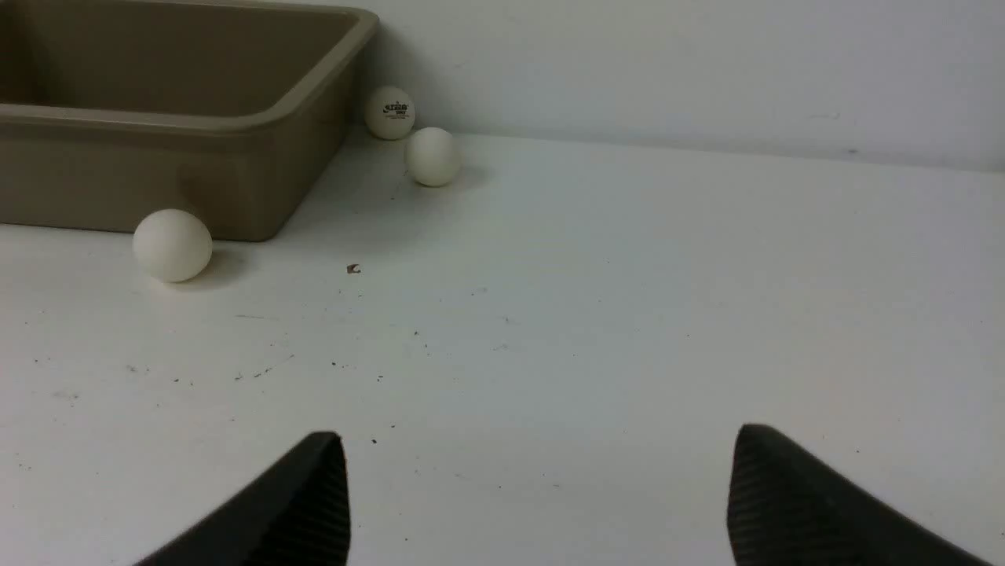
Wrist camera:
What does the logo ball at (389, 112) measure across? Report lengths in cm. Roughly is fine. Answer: 4
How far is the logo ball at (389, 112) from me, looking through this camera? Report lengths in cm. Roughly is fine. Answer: 55
